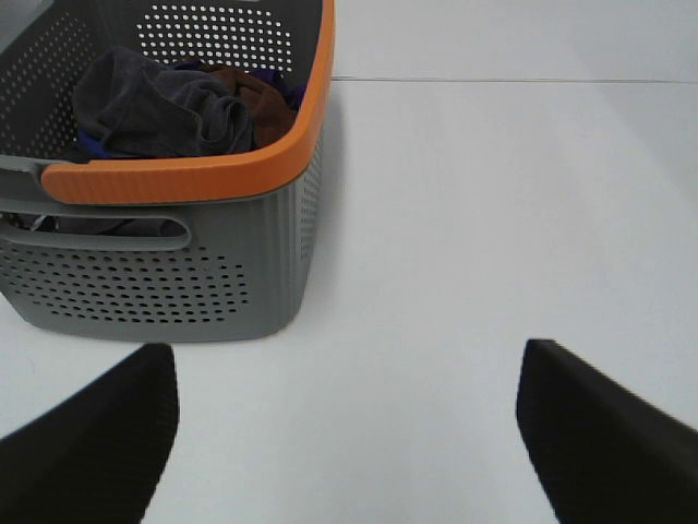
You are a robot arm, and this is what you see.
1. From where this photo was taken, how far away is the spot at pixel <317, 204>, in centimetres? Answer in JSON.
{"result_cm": 50.6}
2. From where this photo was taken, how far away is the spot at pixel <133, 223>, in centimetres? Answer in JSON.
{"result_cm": 43.5}
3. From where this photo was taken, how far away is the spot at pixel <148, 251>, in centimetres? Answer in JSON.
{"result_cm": 34.4}
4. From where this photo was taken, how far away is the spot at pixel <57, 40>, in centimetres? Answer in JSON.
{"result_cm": 51.0}
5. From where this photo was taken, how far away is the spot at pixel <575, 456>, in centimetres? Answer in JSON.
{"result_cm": 9.7}
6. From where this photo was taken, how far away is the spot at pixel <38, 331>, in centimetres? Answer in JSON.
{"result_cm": 43.9}
